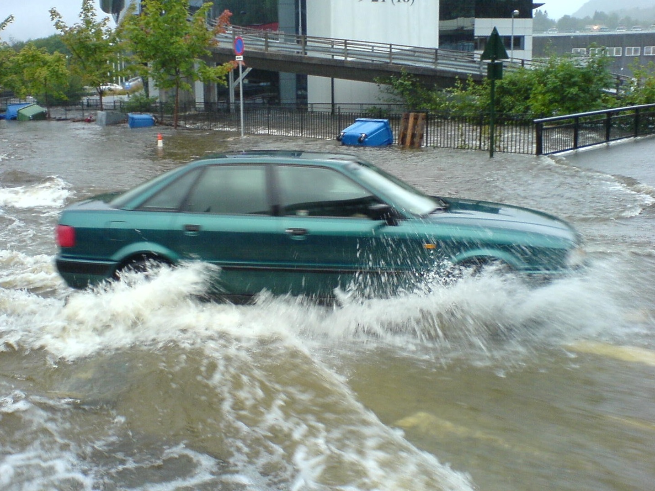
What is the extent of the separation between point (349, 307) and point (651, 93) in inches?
842

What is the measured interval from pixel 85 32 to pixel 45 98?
36.7 ft

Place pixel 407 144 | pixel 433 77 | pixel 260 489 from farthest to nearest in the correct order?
pixel 433 77 > pixel 407 144 > pixel 260 489

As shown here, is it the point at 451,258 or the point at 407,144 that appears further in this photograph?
the point at 407,144

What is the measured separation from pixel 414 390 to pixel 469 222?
175 cm

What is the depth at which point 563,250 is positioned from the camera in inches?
257

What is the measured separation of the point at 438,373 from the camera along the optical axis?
19.3ft

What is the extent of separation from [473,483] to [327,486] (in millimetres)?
786

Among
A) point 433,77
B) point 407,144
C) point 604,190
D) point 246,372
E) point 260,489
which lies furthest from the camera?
point 433,77

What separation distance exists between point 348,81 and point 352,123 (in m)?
14.4

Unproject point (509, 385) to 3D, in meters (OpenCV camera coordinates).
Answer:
(1.31, 1.01, 5.58)

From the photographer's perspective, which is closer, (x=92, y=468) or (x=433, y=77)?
(x=92, y=468)

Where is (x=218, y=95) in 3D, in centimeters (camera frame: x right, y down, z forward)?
(-674, -929, 4771)

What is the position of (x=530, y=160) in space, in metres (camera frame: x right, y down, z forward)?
(4.97, -2.09, 18.93)

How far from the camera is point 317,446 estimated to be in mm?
4679

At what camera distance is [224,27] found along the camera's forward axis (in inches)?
1487

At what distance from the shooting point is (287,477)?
4.29m

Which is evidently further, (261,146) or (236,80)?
(236,80)

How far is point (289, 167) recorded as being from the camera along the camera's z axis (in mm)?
6997

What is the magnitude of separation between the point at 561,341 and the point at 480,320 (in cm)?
70

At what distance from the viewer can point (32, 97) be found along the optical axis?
6215 cm

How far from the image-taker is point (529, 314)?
668cm

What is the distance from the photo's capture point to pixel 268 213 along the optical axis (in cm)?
687
